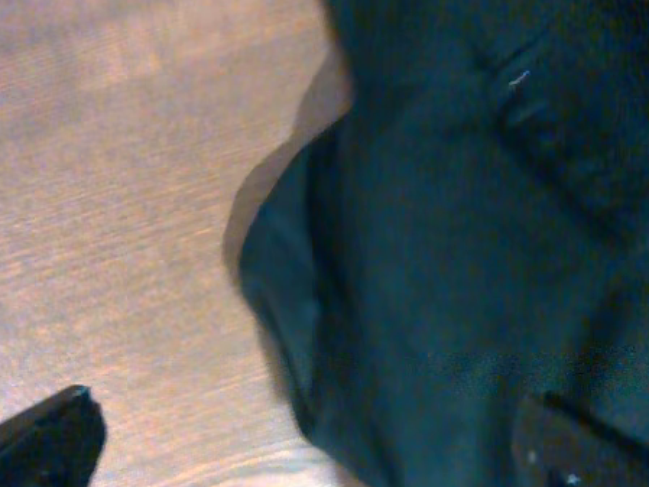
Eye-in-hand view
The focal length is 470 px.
Where along the depth axis is the spot at pixel column 382, row 246, counting from the camera?
[a] 261 mm [b] 1199 mm [c] 559 mm [d] 122 mm
[a] 261 mm
Depth to the spot at pixel column 83, row 259, please.
[a] 600 mm [b] 69 mm [c] 142 mm [d] 291 mm
[d] 291 mm
If I'm looking through this camera, how far away is the spot at pixel column 599, row 23?
[a] 564 mm [b] 271 mm
[b] 271 mm
How far is the spot at pixel column 166, row 229 from me, looking through this camera?
[a] 299 mm [b] 485 mm
[a] 299 mm
If you stretched a string from the spot at pixel column 93, row 348 straight to the spot at pixel column 151, row 269, how long would it be?
[a] 95 mm [b] 62 mm [c] 147 mm [d] 226 mm
[b] 62 mm
